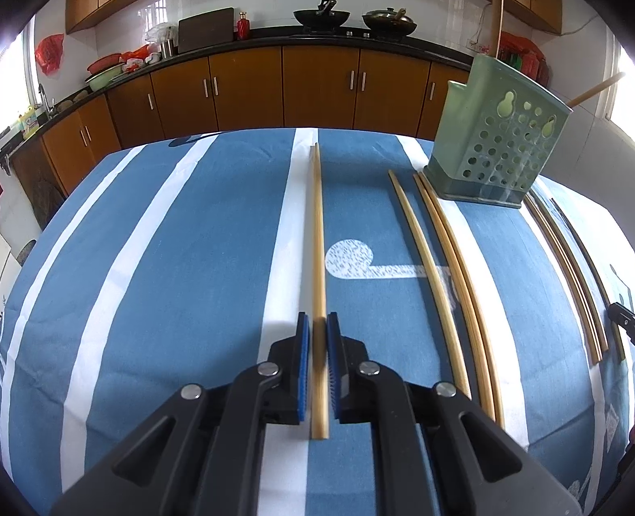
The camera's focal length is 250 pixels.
What's the camera depth reading for pixel (x=486, y=317) (mm)? Answer in JSON.
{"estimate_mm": 132}
What's the camera-distance offset of pixel (x=157, y=113) beyond pixel (x=488, y=201) (mm)? Answer in JSON.
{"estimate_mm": 835}
How far from the camera would you say pixel (x=250, y=358) is (mm)? Answer in JSON.
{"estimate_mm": 115}
ok so pixel (x=256, y=123) and pixel (x=246, y=143), which one is further away from the camera in this shot
Answer in JSON.
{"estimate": "pixel (x=256, y=123)"}
Find the distance between pixel (x=461, y=298) and the camera. (in mm) Answer in JSON.
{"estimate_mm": 139}
